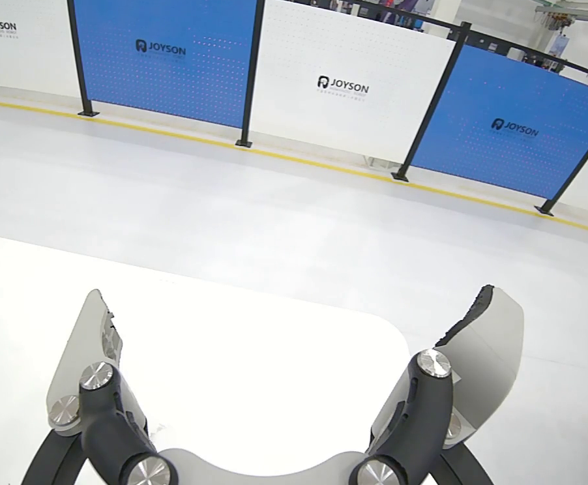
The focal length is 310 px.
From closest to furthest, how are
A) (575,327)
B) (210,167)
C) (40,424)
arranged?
(40,424), (575,327), (210,167)

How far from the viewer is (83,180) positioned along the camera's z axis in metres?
1.819

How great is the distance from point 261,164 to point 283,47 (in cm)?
87.1

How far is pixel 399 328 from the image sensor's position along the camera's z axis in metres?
1.406

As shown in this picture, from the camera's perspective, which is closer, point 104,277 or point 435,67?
point 104,277

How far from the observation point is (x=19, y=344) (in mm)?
335

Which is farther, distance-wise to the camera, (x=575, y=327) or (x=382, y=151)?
(x=382, y=151)

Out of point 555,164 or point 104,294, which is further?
point 555,164

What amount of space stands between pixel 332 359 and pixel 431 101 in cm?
266.1

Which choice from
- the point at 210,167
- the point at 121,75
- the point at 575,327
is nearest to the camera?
the point at 575,327

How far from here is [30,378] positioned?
12.11 inches

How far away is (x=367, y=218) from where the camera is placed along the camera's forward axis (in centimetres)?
208.5

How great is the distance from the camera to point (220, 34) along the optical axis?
2.285m

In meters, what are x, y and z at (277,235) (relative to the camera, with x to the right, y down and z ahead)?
(-0.112, -0.039, 1.757)

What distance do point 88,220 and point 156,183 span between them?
479mm

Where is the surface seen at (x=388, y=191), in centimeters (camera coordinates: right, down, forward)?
(70.0, -38.5, 245.2)

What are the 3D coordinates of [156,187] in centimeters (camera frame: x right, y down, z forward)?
(-85.2, -33.4, 189.5)

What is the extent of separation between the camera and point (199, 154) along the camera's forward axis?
7.598ft

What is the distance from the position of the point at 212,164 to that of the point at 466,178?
2229 millimetres

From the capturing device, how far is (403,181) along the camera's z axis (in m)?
2.655

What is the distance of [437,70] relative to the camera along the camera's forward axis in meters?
2.394

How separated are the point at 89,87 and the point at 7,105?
69.4 cm

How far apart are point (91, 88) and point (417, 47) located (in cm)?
258.1
